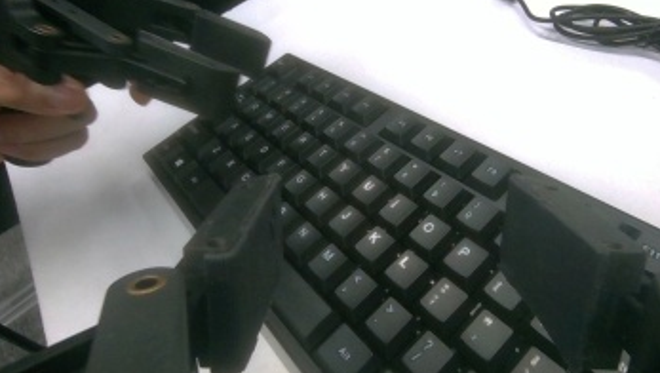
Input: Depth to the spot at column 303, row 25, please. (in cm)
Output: I'd say 37.5 cm.
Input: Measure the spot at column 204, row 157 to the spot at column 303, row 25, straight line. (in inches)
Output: Somewhere around 7.2 in.
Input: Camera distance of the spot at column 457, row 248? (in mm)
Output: Roughly 161 mm.
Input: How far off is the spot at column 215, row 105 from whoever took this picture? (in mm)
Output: About 176 mm from the camera.
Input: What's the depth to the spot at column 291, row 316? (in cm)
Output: Estimated at 16.8 cm.
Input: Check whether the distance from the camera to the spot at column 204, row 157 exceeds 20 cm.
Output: Yes.
